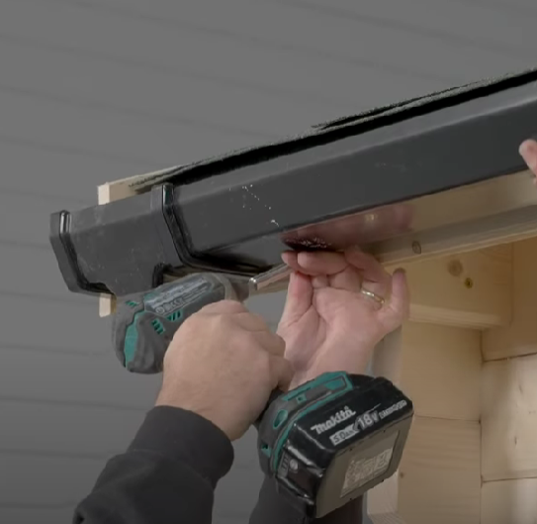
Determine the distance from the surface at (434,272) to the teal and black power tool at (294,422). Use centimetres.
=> 37.2
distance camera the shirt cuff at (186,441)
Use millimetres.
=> 1111
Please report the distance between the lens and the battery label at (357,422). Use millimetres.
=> 1074
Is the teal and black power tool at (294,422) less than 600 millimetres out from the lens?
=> No
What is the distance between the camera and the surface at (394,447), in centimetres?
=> 112.9
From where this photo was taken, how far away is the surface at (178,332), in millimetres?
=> 1161
